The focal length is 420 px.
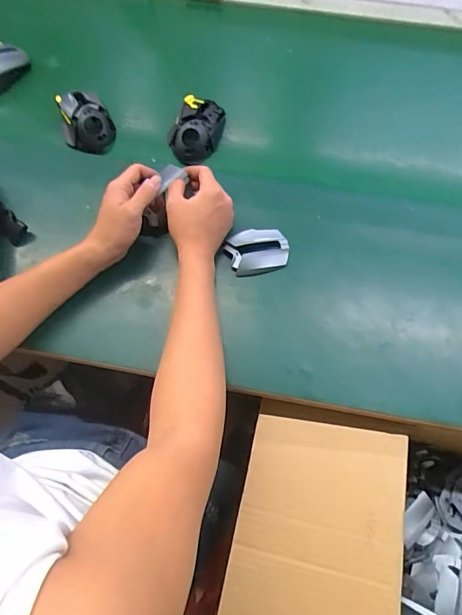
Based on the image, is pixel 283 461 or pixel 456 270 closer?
pixel 283 461

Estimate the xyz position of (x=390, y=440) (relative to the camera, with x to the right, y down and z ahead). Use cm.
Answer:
(18.8, 15.7, 49.1)

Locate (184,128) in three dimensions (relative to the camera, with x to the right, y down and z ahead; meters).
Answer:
(-0.066, -0.255, 0.594)

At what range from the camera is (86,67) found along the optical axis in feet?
2.766

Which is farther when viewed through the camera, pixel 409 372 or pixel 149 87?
pixel 149 87

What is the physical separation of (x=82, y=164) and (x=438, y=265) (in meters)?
0.508

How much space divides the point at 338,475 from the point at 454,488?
19.7 cm

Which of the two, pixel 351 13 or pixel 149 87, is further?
pixel 149 87

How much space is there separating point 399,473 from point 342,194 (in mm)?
368

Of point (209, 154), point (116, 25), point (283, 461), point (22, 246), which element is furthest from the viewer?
point (116, 25)

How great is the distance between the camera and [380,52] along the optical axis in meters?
0.703

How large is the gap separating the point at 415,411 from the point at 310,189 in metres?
0.321

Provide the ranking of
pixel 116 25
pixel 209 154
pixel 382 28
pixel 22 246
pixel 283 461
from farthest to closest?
pixel 116 25 → pixel 382 28 → pixel 209 154 → pixel 22 246 → pixel 283 461

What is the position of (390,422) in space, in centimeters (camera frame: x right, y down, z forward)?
(18.8, 13.5, 48.9)

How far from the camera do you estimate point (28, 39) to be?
0.836 meters

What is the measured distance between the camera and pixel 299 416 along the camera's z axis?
499mm

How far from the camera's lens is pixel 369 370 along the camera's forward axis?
499 millimetres

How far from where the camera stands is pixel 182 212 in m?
0.502

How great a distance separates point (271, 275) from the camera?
536 mm

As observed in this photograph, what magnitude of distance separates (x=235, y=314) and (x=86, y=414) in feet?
0.866

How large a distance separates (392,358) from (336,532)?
0.207m

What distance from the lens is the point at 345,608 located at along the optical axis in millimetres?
421

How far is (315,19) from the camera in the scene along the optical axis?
2.376 ft
